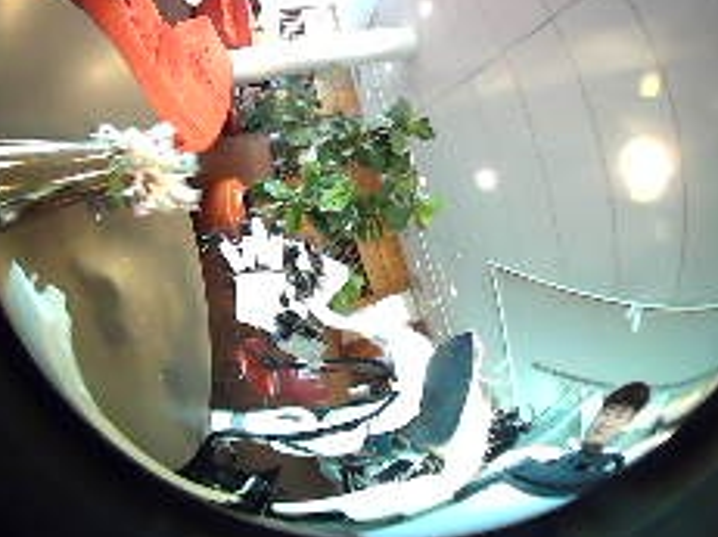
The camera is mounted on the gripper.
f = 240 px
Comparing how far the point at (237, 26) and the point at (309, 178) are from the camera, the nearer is the point at (309, 178).
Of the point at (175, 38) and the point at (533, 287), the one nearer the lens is the point at (175, 38).
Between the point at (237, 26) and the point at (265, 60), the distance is 0.69 meters.
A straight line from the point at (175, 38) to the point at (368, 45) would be 2.56 meters long.
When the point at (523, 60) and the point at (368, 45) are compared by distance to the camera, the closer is the point at (523, 60).
